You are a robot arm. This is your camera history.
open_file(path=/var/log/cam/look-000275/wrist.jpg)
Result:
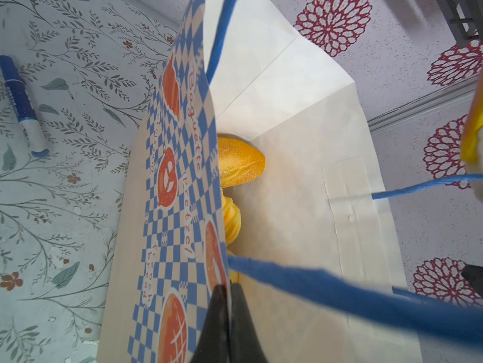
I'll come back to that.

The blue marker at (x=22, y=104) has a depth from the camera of 9.4 inches.
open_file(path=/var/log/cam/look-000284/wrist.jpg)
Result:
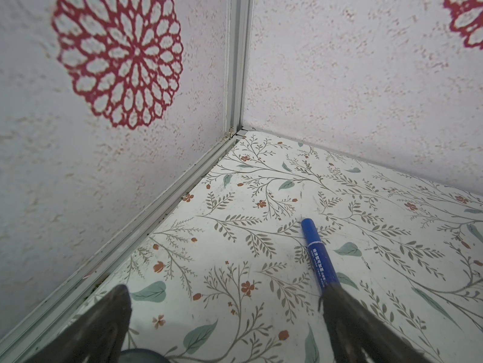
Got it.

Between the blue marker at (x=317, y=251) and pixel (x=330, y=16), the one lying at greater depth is pixel (x=330, y=16).
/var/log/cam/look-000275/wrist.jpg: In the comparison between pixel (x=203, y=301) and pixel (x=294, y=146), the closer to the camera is pixel (x=203, y=301).
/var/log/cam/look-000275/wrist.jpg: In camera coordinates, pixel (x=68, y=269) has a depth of 9.8 inches.
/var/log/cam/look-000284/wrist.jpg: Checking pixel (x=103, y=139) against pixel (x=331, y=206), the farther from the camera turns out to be pixel (x=331, y=206).
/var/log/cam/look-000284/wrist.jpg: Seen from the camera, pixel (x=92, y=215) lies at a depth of 9.6 inches.
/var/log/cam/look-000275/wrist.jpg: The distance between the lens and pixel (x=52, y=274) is 9.4 inches.
